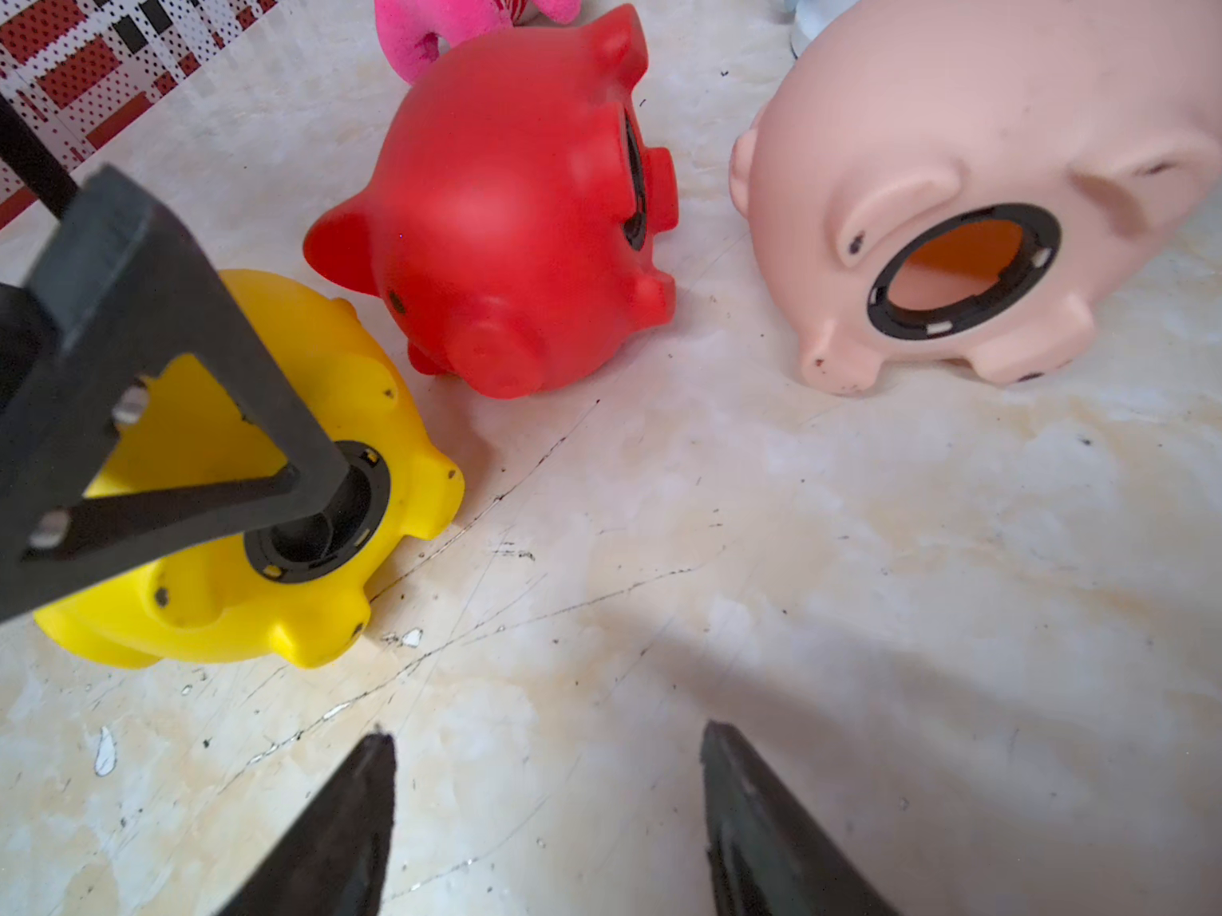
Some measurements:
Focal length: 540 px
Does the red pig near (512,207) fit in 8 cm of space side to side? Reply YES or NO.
NO
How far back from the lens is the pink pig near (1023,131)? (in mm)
Depth: 125 mm.
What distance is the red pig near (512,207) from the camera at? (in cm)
Somewhere near 15.3 cm.
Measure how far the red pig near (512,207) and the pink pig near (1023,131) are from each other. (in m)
Somewhere around 0.124 m.
